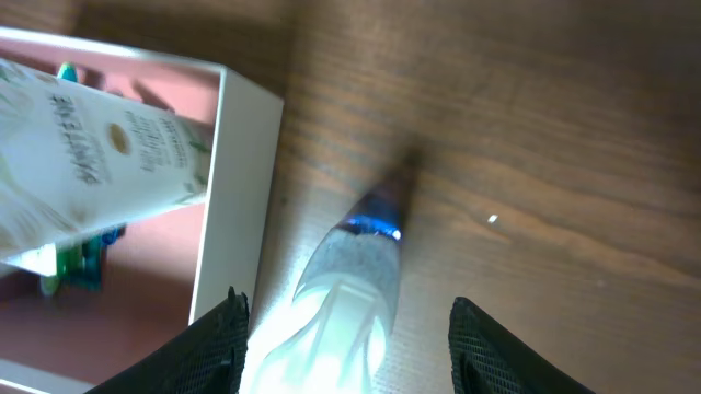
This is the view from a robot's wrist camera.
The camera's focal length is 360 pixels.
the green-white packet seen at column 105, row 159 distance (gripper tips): 119 millimeters
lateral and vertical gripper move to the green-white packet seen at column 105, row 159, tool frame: 98 millimeters to the left and 25 millimeters up
